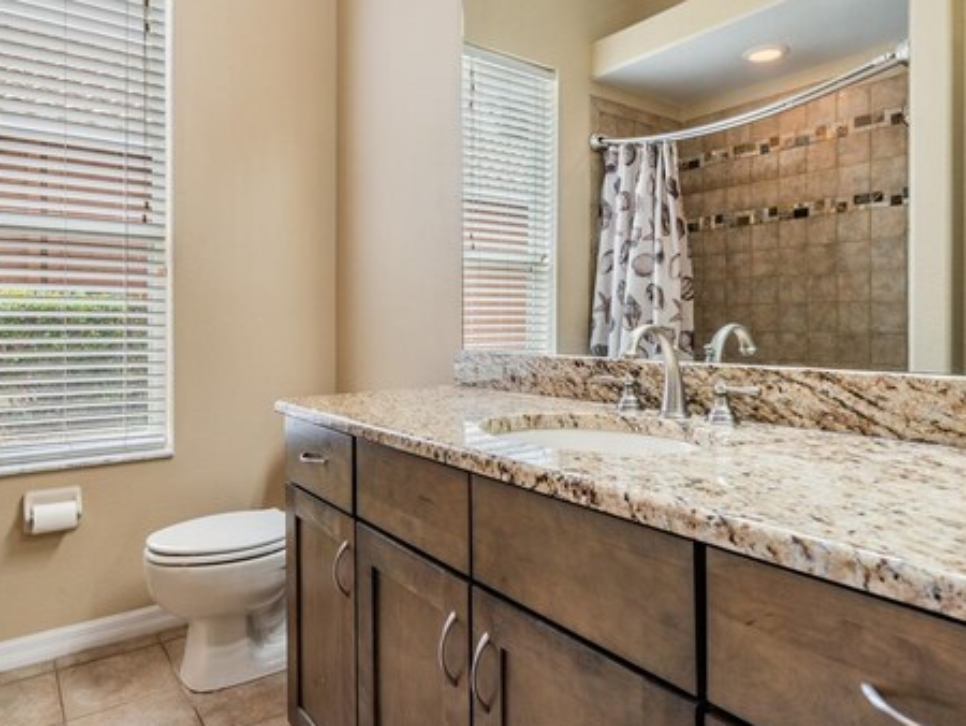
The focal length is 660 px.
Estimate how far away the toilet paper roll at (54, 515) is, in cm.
206.2
